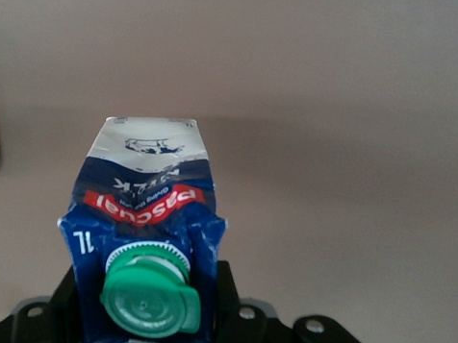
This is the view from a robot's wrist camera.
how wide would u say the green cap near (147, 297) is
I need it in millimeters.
30 millimeters.

